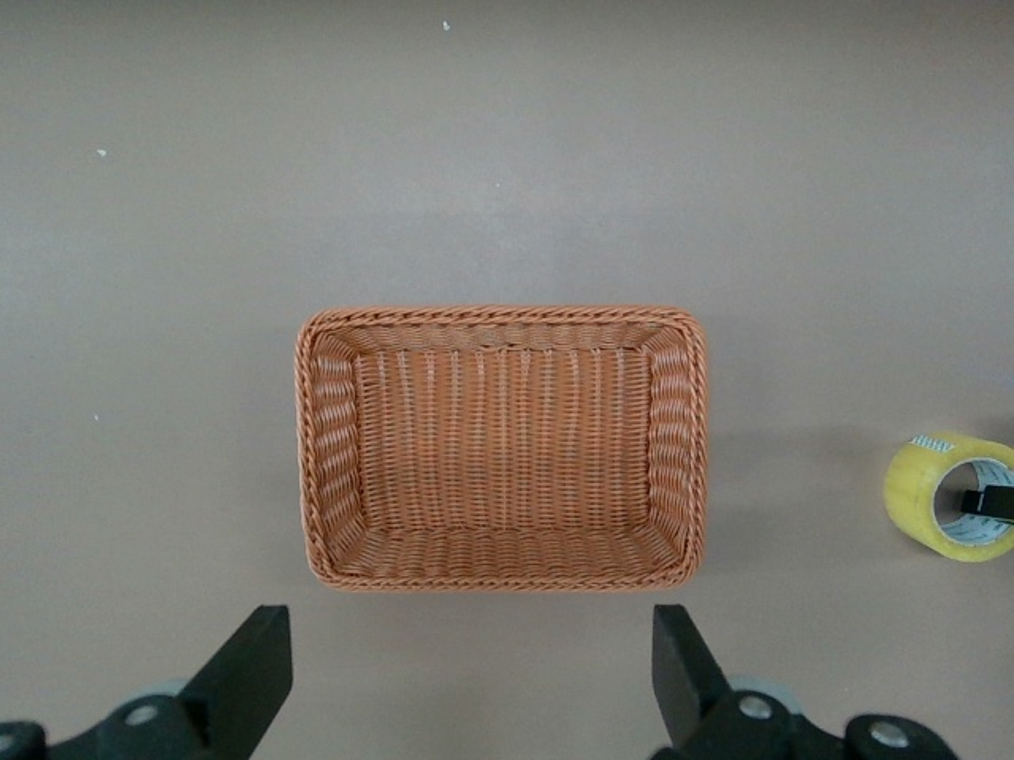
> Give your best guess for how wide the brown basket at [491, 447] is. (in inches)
9.4 inches
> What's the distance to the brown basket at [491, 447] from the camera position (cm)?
57.5 centimeters
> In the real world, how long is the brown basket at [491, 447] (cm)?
34.2 centimeters
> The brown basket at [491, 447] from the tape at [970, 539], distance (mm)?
449 millimeters
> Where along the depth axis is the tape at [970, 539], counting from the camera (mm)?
560 millimeters
